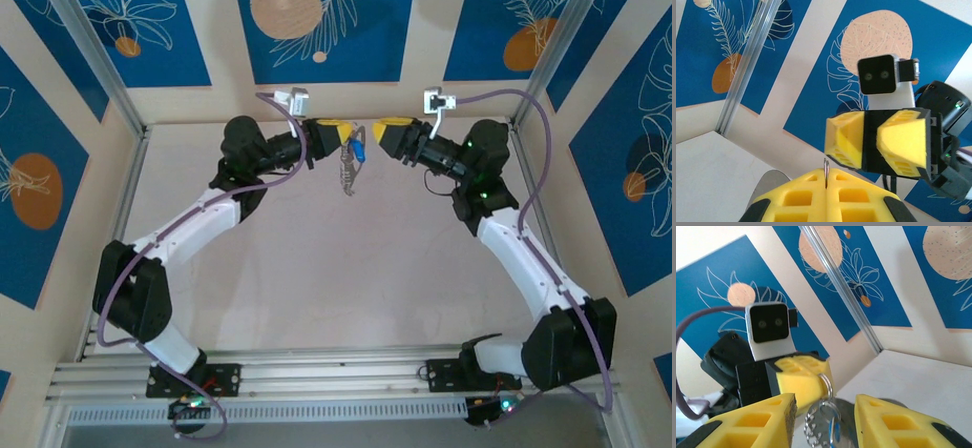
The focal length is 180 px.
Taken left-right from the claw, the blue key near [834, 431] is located 0.6 cm right.
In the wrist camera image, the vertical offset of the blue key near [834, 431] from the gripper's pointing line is 4.1 cm down.
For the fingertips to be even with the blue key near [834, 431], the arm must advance 1.2 cm.
